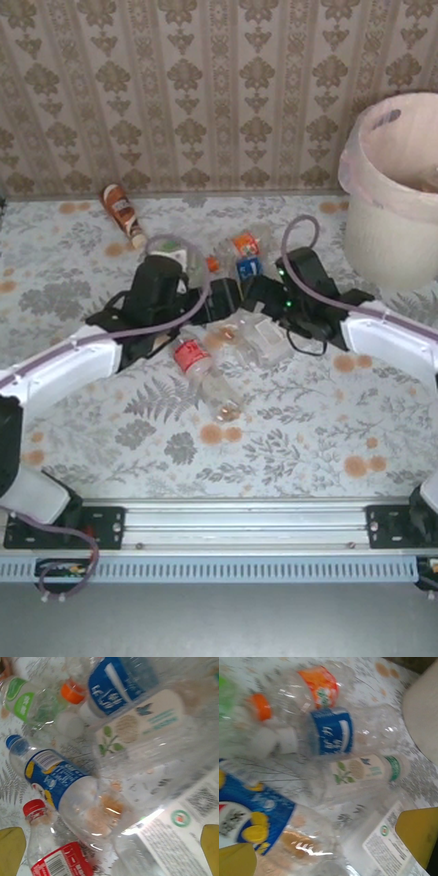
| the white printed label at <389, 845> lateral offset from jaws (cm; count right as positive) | 4.4 |
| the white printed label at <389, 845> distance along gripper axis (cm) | 10.6 |
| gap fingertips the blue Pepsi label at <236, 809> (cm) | 10.9 |
